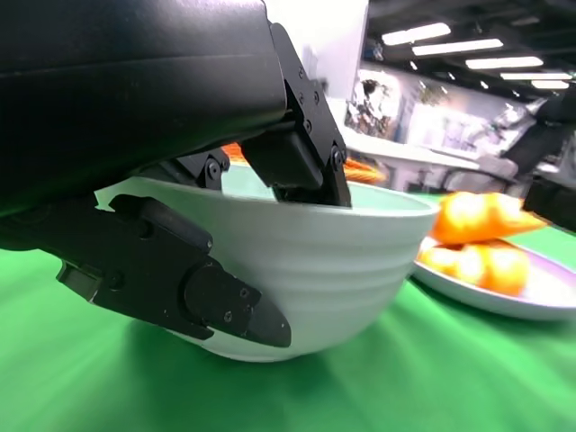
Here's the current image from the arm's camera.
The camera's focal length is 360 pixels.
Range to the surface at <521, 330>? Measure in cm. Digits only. 29.1
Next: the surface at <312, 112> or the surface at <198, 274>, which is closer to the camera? surface at <198, 274>
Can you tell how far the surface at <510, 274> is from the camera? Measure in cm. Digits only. 31.1
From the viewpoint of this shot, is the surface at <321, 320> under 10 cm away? nope
